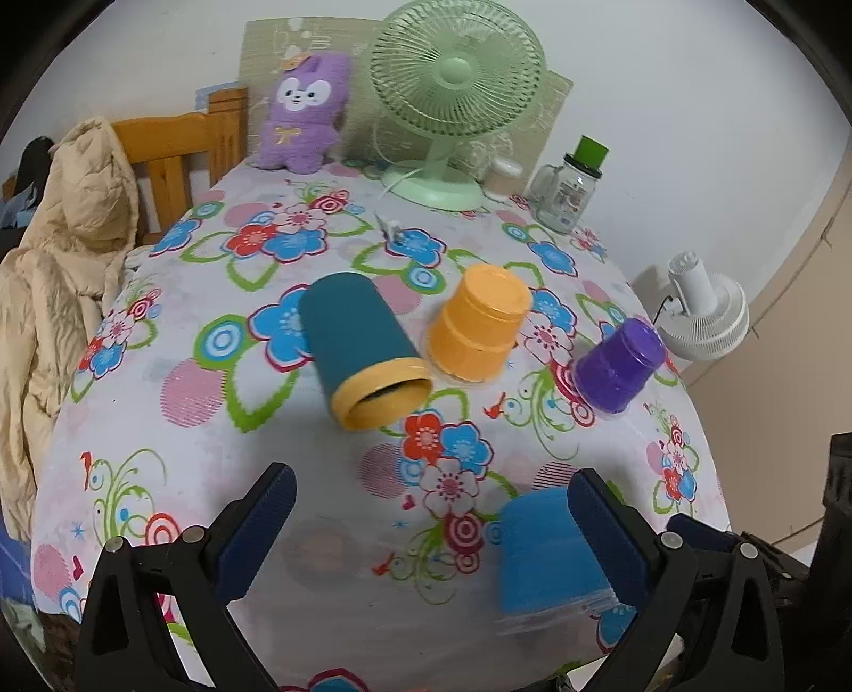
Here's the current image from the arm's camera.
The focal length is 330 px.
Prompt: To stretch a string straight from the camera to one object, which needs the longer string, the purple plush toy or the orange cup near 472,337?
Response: the purple plush toy

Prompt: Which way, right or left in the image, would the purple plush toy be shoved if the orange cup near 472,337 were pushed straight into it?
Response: left

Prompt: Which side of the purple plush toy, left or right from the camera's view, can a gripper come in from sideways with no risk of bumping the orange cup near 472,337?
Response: left

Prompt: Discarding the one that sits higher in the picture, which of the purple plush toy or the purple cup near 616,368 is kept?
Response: the purple cup

